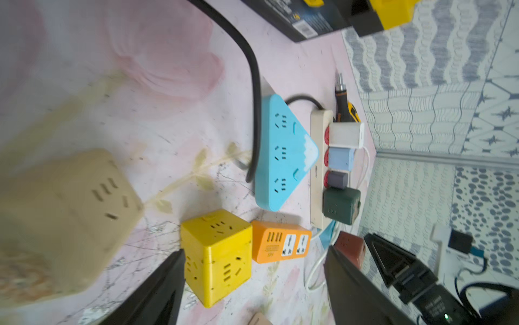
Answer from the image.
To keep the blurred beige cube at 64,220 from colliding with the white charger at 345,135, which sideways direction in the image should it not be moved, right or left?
Right
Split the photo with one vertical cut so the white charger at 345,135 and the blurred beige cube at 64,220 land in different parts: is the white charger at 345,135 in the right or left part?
Right
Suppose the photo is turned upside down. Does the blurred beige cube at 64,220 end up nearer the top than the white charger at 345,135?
Yes
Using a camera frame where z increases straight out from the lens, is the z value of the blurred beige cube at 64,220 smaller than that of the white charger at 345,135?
Yes
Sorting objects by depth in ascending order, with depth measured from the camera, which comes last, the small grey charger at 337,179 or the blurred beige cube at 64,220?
The small grey charger
